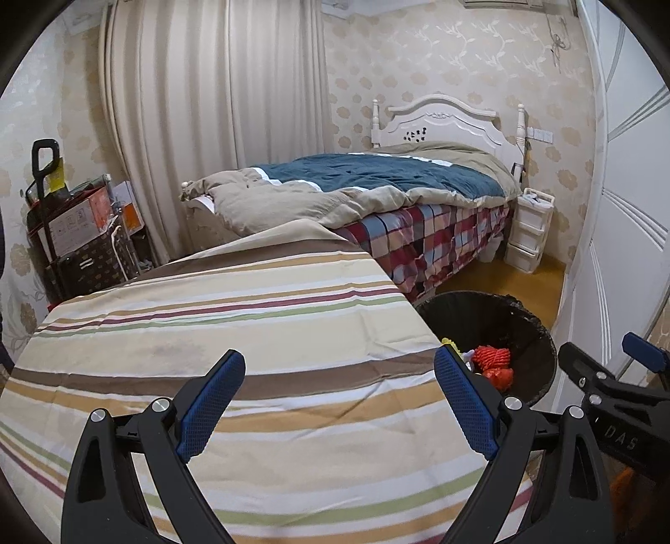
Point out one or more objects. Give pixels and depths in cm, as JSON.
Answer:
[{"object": "striped cloth", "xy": [235, 335], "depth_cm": 29.2}, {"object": "bin", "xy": [540, 335], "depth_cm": 34.5}]

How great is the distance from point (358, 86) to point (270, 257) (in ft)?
9.092

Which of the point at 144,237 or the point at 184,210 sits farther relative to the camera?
the point at 184,210

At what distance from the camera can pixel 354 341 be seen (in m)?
0.275

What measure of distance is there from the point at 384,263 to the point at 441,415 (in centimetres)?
56.2

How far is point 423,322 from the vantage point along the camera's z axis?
0.297 m

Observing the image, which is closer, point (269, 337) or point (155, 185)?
point (269, 337)

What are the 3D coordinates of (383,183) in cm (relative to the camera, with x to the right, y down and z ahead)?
(13.9, -28.8, 71.4)

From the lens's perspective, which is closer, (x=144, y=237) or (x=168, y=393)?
(x=168, y=393)

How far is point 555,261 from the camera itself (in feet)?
5.113

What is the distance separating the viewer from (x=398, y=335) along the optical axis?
0.913ft

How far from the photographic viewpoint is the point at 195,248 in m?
1.805

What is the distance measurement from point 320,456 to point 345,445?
22 millimetres

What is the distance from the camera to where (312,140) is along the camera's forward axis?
2276 millimetres

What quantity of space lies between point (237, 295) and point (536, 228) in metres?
1.892

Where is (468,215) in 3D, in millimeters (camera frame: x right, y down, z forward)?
(616, -306, 1057)

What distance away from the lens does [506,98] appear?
1318 millimetres

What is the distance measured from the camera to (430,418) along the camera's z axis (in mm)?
189
